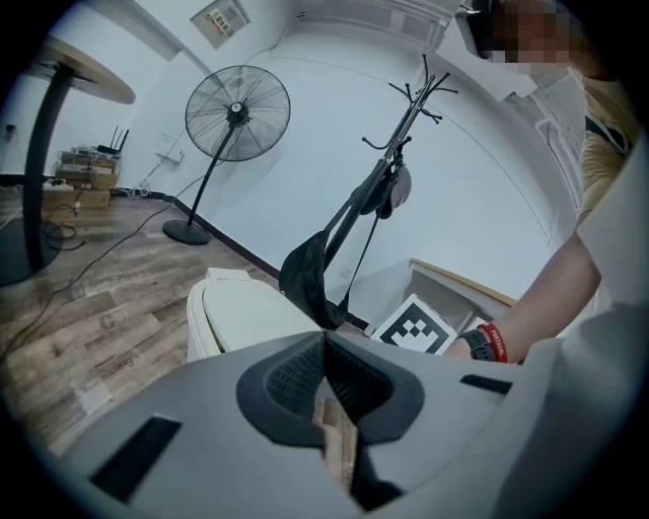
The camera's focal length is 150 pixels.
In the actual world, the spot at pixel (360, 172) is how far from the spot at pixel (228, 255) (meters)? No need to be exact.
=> About 1.4 meters
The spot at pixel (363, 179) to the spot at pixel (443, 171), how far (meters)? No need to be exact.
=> About 0.8 meters
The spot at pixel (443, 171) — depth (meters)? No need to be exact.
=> About 1.1 meters
